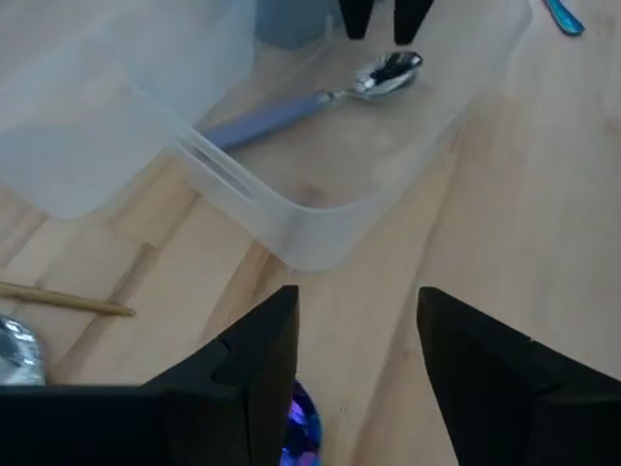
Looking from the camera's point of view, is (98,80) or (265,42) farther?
(265,42)

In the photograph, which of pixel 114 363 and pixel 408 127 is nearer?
pixel 114 363

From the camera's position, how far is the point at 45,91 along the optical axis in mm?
286

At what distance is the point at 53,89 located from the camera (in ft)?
0.941

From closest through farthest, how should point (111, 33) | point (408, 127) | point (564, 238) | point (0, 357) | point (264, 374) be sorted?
point (264, 374) < point (0, 357) < point (564, 238) < point (408, 127) < point (111, 33)

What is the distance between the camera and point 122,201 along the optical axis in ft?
0.814

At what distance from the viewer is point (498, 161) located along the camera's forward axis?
278 millimetres

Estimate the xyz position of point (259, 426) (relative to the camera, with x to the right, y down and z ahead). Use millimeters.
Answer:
(-8, 31, 68)

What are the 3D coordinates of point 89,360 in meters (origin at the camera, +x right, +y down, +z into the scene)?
(-0.106, 0.062, 0.204)

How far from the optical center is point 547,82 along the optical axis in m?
0.319

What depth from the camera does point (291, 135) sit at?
279mm

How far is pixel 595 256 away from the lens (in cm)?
24.6

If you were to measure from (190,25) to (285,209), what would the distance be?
182 millimetres

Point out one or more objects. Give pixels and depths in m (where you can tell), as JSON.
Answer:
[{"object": "clear tub", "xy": [326, 168]}, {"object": "iridescent purple-blue spoon", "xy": [299, 421], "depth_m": 0.181}]

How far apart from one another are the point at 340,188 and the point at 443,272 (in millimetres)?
80

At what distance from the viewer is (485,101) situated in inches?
12.02

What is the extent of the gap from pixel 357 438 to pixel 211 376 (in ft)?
0.508

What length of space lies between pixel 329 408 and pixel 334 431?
10mm
